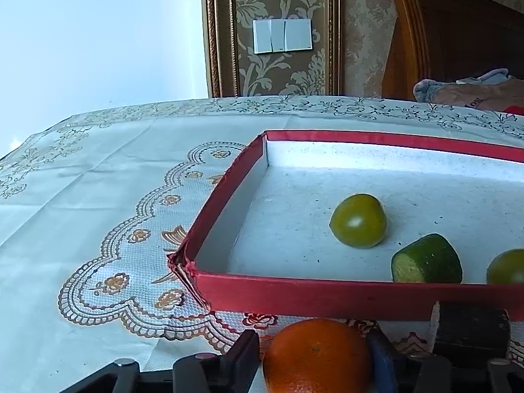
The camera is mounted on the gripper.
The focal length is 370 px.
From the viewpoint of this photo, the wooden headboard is 114 cm away.
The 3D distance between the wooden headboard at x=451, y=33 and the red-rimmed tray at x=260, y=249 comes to 133 cm.
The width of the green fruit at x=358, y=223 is 3 cm.
